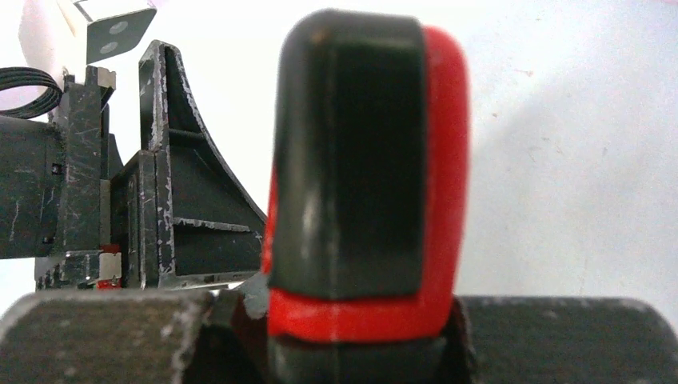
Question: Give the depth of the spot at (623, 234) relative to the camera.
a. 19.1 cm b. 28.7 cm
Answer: b.

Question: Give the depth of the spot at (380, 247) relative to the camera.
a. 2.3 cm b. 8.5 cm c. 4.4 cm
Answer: c.

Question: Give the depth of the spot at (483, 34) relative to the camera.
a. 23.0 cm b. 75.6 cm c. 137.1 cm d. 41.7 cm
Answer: d.

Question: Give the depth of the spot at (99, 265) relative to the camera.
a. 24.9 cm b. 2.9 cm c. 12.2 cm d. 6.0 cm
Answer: c.

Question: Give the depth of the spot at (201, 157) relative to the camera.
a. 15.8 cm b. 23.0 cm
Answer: a.

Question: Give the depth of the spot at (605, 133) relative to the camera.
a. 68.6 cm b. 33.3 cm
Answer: b.

